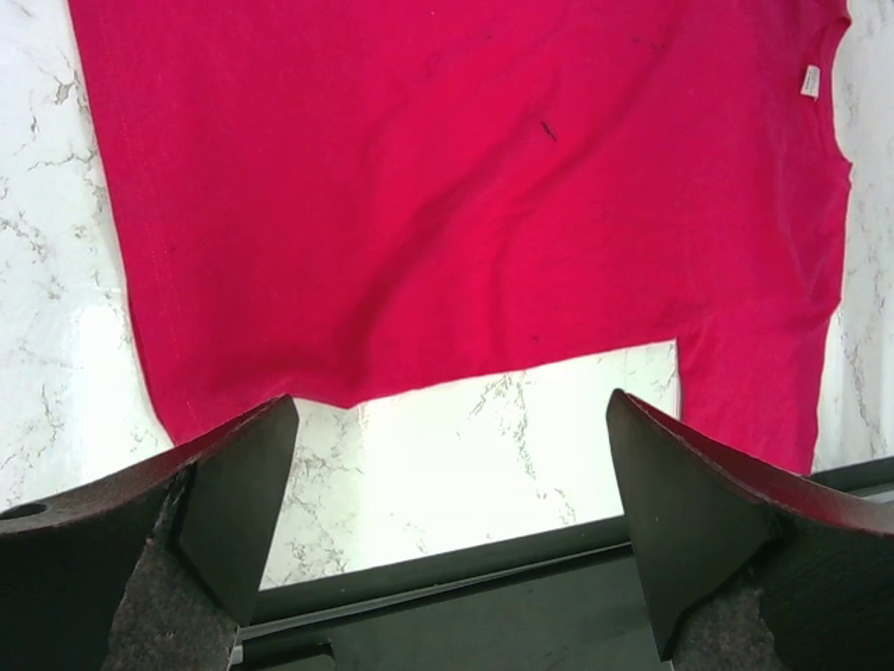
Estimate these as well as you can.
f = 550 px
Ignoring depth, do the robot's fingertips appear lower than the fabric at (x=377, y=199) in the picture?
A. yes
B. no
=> A
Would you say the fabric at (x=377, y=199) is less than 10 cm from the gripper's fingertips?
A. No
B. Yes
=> A
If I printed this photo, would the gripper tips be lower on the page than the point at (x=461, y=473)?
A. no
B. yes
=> A
